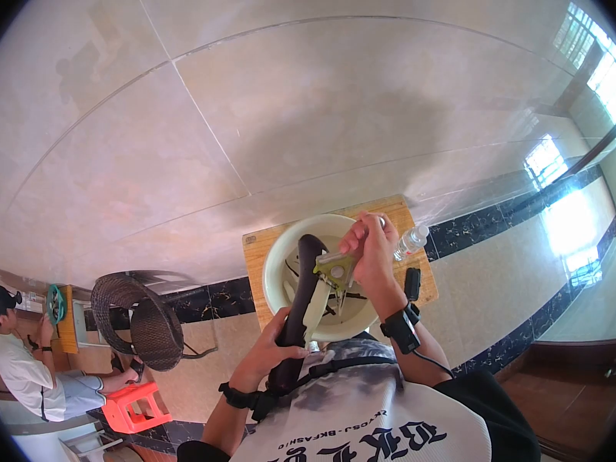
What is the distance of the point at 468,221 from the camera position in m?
1.62

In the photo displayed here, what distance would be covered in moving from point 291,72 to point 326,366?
0.53 m

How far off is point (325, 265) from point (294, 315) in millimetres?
106

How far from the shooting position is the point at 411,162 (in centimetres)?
63.0

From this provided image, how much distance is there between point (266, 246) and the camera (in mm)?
810

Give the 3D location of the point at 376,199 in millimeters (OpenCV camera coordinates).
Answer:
(246, -113, 828)

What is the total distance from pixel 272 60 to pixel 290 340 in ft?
1.47

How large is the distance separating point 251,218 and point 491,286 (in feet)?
5.91

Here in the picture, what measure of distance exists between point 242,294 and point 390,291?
1.34 meters

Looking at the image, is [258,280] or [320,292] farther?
[258,280]

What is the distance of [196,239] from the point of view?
0.78 m

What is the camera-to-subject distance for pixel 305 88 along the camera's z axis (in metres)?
0.32

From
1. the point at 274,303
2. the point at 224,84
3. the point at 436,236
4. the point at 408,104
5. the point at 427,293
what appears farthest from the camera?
the point at 436,236

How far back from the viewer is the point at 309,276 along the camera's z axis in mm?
422

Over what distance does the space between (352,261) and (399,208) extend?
49.5cm

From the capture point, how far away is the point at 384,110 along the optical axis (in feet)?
1.31

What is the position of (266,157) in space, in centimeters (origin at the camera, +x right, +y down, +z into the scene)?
(-8.6, -14.9, 46.3)

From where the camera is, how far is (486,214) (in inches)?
64.75

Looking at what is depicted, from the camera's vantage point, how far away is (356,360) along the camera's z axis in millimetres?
441

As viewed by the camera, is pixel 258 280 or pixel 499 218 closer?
pixel 258 280

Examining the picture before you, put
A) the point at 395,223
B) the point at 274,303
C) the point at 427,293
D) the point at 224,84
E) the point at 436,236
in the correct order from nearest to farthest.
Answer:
the point at 224,84, the point at 274,303, the point at 427,293, the point at 395,223, the point at 436,236

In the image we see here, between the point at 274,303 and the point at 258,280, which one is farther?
the point at 258,280

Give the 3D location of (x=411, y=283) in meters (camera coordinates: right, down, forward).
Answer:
(0.336, 0.171, 0.705)
